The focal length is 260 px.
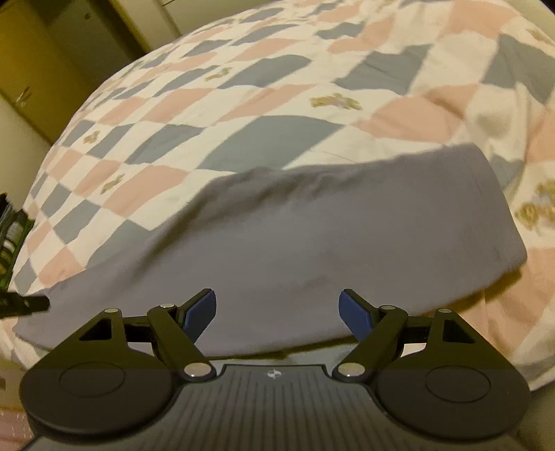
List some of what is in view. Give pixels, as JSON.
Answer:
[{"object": "wardrobe", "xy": [52, 52]}]

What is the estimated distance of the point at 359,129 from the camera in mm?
327

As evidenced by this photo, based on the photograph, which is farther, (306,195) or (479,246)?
(306,195)

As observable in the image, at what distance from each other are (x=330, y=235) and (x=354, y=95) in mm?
275

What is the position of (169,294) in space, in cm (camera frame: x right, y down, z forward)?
(-12.5, 6.9, 28.1)

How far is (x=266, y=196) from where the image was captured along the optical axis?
28.5 centimetres

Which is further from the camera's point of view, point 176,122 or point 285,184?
point 176,122

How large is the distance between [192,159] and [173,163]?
0.045 meters

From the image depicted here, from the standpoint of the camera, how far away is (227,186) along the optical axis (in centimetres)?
29.1

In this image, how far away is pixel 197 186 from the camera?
1.184 ft

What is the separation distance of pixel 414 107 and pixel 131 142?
2.004ft

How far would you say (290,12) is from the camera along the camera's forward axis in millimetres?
673

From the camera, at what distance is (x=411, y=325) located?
8.0 centimetres

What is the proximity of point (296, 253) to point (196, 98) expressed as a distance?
0.488 m

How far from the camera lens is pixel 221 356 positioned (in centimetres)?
23.2

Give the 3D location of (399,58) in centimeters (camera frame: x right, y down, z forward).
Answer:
(22.6, -32.5, 35.8)

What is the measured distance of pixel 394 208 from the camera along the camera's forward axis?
23.8cm

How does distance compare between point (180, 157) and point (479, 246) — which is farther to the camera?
point (180, 157)
